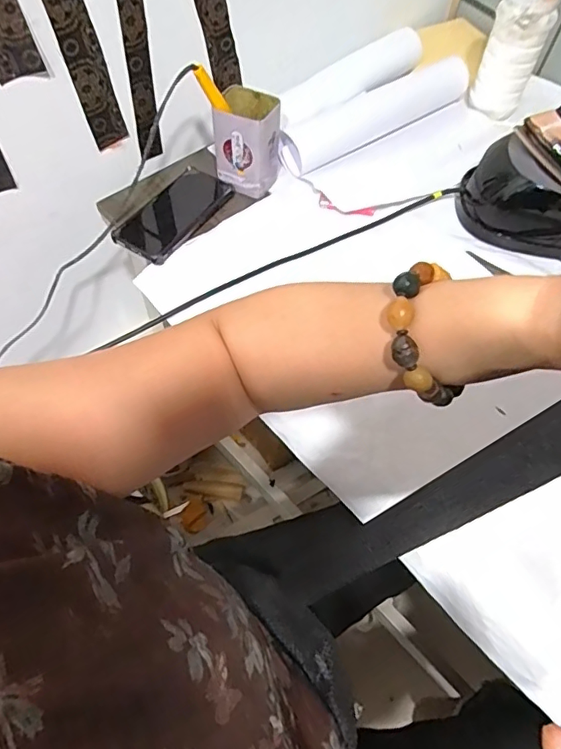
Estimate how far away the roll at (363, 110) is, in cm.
76.7
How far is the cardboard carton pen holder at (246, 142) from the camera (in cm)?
68.8
